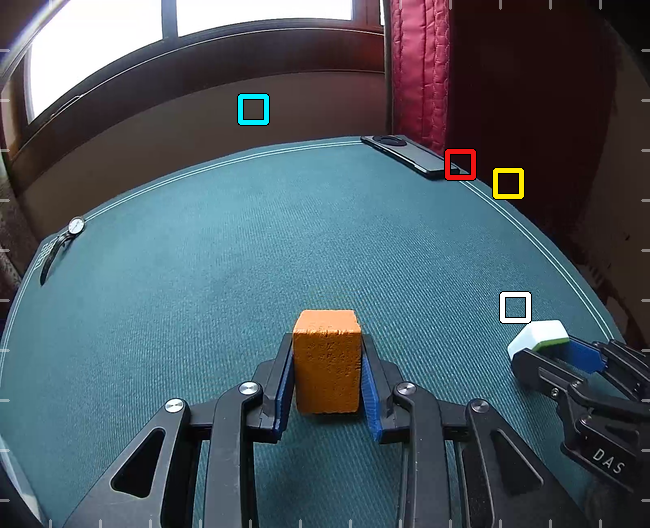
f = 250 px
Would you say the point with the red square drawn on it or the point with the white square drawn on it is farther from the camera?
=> the point with the red square drawn on it
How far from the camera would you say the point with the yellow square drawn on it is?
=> 16.6 inches
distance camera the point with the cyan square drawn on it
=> 17.3 inches
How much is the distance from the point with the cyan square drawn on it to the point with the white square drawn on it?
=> 22.3 inches
